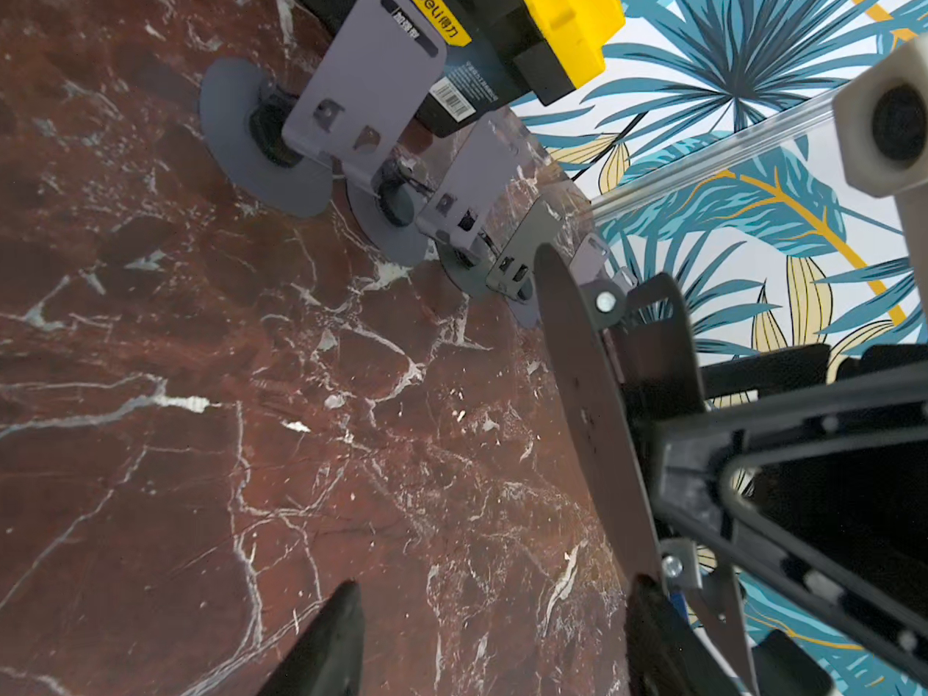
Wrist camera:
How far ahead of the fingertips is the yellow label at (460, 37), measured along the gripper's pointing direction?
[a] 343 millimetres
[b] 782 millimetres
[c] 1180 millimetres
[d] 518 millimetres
[a] 343 millimetres

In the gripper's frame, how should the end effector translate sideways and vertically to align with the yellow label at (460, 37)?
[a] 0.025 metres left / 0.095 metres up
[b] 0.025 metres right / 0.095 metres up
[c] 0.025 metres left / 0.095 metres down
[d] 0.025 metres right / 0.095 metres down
[a] 0.025 metres left / 0.095 metres up

